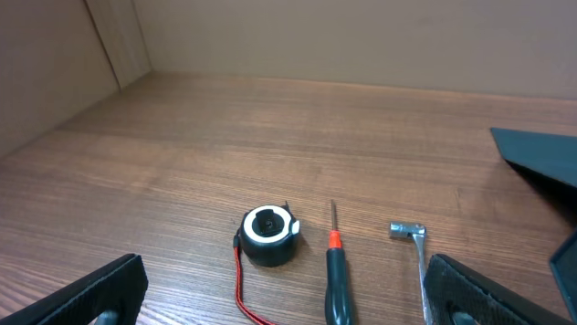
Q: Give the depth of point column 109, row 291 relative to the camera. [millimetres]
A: 76 millimetres.
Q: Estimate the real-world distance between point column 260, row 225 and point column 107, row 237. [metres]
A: 0.171 metres.
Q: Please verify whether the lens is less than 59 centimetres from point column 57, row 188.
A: Yes.
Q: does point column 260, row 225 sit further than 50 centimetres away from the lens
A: No.
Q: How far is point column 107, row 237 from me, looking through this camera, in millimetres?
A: 310 millimetres.
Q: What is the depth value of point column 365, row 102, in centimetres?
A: 53.0 centimetres.
